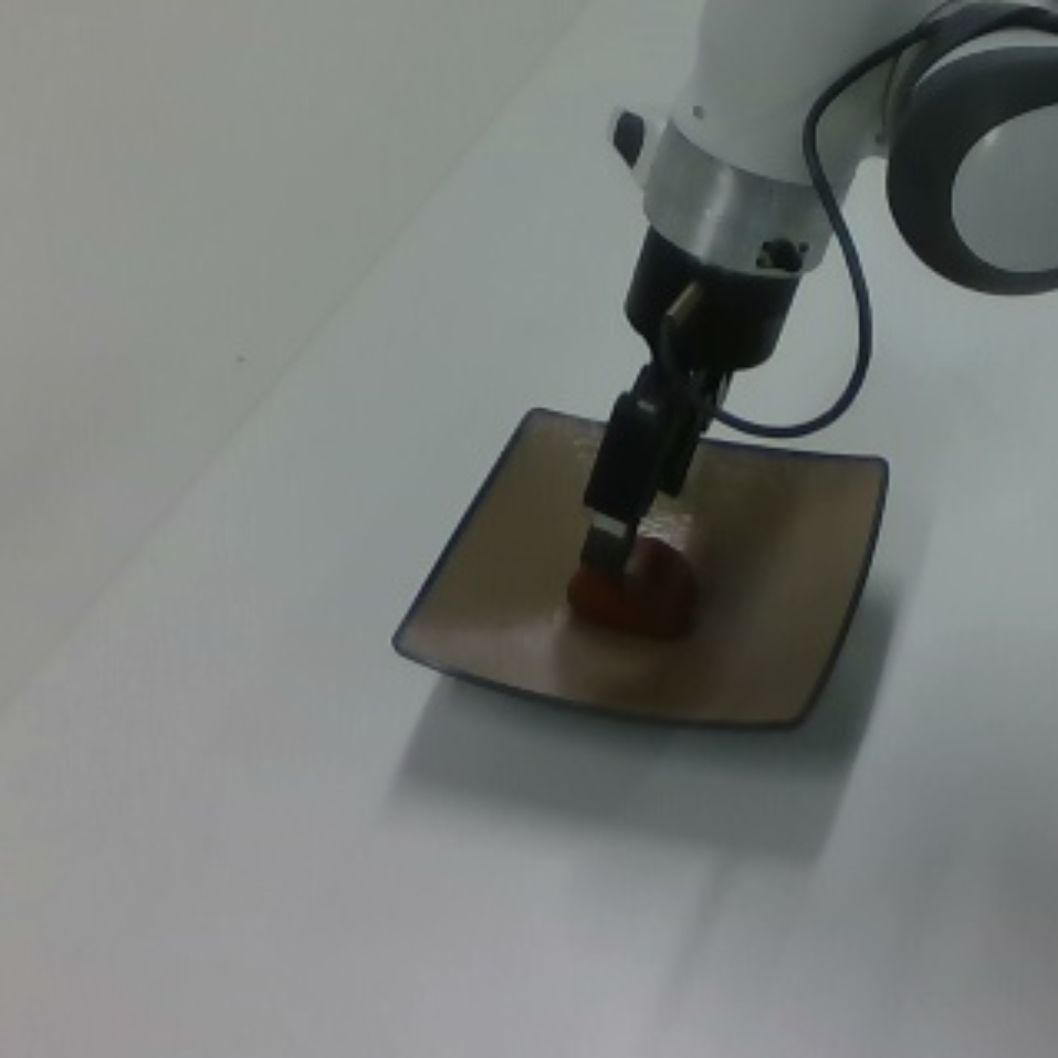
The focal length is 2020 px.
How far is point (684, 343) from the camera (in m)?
0.912
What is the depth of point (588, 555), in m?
0.958
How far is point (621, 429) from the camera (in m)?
0.905
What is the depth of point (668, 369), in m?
0.920
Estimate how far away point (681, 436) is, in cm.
94.2
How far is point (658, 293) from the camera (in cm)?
91.1
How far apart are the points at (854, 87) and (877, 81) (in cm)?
1.4
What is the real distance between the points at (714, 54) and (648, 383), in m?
0.158
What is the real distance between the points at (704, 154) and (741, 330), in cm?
8.7
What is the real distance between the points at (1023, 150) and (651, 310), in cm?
21.3
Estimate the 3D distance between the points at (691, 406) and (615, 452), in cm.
5.3
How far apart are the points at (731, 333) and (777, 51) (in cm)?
13.7
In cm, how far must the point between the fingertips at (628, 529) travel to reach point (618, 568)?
4.8
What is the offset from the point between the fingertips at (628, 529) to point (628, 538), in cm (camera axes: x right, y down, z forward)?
-0.1, 0.1, -5.4
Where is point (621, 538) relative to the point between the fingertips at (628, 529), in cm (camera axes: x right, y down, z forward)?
-0.4, 0.1, -5.5
